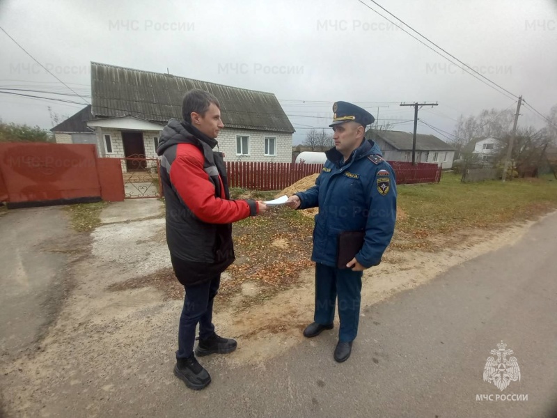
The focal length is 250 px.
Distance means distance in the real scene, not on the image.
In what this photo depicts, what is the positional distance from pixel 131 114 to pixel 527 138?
104ft

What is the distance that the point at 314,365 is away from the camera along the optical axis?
7.04ft

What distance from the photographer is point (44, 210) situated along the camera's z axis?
675 cm

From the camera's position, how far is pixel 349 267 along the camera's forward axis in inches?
81.0

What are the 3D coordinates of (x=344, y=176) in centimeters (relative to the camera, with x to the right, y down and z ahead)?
(54, -27, 206)

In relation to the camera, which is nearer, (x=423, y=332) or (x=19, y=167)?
(x=423, y=332)

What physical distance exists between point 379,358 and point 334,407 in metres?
0.68

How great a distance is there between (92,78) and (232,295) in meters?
16.4

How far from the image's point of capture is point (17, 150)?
6469 mm

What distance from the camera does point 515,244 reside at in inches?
213

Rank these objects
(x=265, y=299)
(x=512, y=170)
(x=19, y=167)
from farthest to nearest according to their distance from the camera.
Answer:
(x=512, y=170) > (x=19, y=167) > (x=265, y=299)

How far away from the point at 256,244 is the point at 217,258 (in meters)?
2.96

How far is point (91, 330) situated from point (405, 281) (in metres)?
3.85

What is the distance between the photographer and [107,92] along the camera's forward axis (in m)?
13.6

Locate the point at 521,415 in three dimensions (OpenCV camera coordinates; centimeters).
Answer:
(171, 145, 177)

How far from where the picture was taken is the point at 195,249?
1.71m

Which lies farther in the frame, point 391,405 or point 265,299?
point 265,299

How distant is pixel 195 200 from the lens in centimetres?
148

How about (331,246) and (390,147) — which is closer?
(331,246)

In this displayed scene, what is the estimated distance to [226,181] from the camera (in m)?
1.92

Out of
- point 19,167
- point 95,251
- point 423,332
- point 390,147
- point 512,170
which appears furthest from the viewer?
point 390,147

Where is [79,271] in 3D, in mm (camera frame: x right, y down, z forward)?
(-2914, 910, 3670)

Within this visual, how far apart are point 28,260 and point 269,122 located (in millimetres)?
15638
